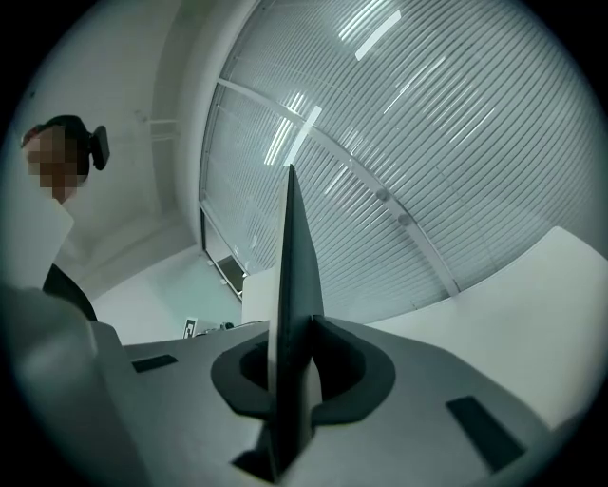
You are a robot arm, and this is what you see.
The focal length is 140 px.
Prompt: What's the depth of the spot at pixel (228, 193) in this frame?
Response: 1014 mm

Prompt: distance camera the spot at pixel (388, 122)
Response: 331 mm

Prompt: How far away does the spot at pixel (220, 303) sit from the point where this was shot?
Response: 1897 mm

